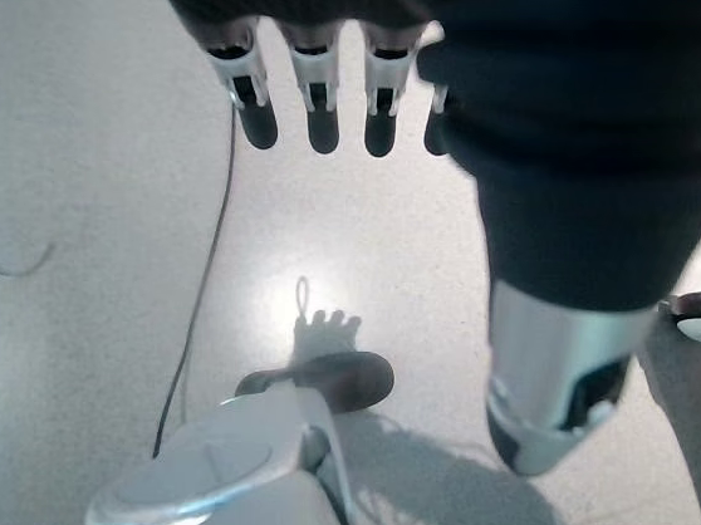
Input: Looking at this photo, what's the depth of the point at column 11, row 289?
Output: The depth of the point at column 11, row 289 is 51.8 cm.
Input: Let me know the depth of the point at column 99, row 441.
Output: The z-distance from the camera to the point at column 99, row 441 is 47.0 cm.
Input: Given 11 cm, is the point at column 274, row 509 nearer the camera than that?
Output: no
Input: Between the point at column 99, row 441 and the point at column 274, row 509, what's the distance?
Output: The distance separating the point at column 99, row 441 and the point at column 274, row 509 is roughly 38.5 cm.
Input: What's the distance from my viewpoint to the point at column 376, row 294?
Output: The range from the camera to the point at column 376, row 294 is 55.8 cm.
Input: Is the point at column 209, row 191 nearer than 26 cm to the camera or not?
Output: no
Input: I'd like to know the distance between the point at column 376, row 294 and the point at column 11, row 289.
Output: Measured point to point, the point at column 376, row 294 and the point at column 11, row 289 are 47.2 cm apart.
Input: Find the depth of the point at column 288, row 496.
Output: Relative to the camera, the point at column 288, row 496 sits at a depth of 20.6 cm.
